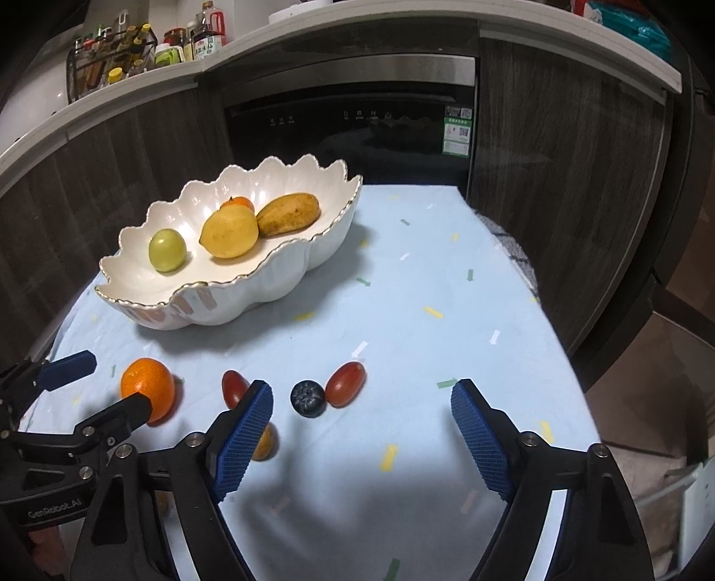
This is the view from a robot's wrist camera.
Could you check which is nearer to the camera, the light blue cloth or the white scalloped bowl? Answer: The light blue cloth
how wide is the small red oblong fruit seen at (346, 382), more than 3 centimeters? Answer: No
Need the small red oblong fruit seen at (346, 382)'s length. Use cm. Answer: 3.0 centimeters
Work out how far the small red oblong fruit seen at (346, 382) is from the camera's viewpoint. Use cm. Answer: 15.3 centimeters
